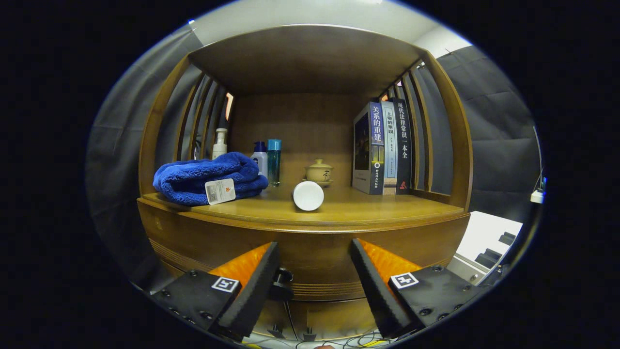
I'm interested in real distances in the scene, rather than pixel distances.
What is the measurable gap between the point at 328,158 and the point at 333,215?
36.5cm

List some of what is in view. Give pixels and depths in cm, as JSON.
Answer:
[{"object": "countertop", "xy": [377, 211], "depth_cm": 20.1}, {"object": "towel", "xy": [209, 177], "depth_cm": 18.7}, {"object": "drawer", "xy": [310, 252], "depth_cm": 15.3}]

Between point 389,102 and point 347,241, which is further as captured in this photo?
point 389,102

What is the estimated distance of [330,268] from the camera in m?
0.154

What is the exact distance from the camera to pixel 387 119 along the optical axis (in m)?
0.316

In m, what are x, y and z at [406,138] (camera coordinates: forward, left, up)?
(0.318, -0.218, 0.114)

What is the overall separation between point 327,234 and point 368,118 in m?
0.323

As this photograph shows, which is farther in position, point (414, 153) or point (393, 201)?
point (414, 153)

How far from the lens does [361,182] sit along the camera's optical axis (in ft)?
1.297

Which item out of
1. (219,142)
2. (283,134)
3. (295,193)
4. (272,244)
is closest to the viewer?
(272,244)

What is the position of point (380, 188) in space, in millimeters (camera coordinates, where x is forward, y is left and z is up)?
(334, -147, -20)

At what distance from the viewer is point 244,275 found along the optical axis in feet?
0.265

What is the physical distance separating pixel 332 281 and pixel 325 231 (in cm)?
8.1

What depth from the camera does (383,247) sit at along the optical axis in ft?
0.511

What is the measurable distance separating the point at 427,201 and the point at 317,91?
0.522 meters

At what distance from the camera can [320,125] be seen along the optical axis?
0.511m

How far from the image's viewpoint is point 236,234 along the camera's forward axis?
0.503 ft

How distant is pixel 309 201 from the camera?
192mm
